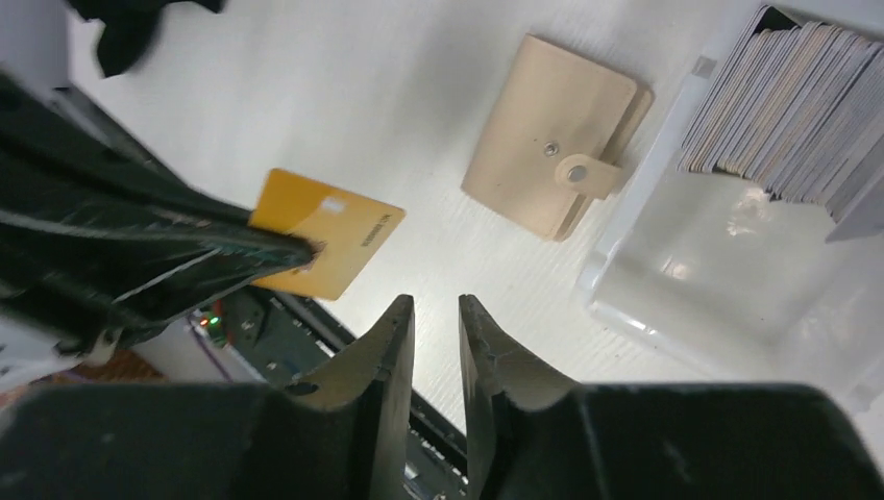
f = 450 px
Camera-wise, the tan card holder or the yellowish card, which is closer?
The yellowish card.
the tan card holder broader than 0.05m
Yes.
